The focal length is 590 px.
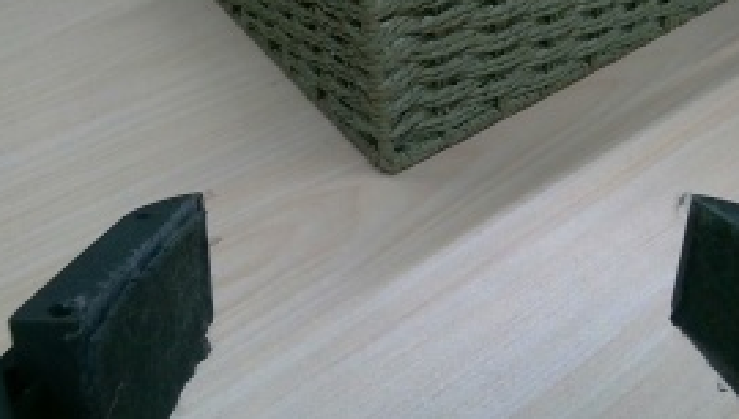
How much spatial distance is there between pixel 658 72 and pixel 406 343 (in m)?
0.18

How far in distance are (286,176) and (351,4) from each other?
0.08 meters

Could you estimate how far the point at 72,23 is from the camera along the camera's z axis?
378 millimetres

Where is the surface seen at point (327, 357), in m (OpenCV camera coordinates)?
(-0.014, 0.048, 0.196)

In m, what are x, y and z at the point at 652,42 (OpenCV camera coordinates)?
(0.144, -0.085, 0.292)

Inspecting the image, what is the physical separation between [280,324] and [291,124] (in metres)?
0.11

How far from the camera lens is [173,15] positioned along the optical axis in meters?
0.37

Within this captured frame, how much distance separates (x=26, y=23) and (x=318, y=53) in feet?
0.80

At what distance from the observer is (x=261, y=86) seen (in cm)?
30.5

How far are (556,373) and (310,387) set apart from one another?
7.7 centimetres

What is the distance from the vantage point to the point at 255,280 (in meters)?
0.22

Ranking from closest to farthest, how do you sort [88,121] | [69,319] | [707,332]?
[69,319]
[707,332]
[88,121]

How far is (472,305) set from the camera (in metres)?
0.20

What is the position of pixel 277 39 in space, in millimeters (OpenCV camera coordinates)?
(-46, -85, 296)

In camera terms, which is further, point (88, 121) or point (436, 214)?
point (88, 121)

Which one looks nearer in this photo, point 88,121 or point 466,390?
point 466,390

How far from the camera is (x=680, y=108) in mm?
257

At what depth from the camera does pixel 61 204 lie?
10.34 inches

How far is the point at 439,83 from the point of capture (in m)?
0.23

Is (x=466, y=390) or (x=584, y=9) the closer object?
(x=466, y=390)

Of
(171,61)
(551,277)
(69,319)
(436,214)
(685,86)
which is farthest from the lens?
(171,61)

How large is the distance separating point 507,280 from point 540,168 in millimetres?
59

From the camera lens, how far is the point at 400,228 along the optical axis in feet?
0.75
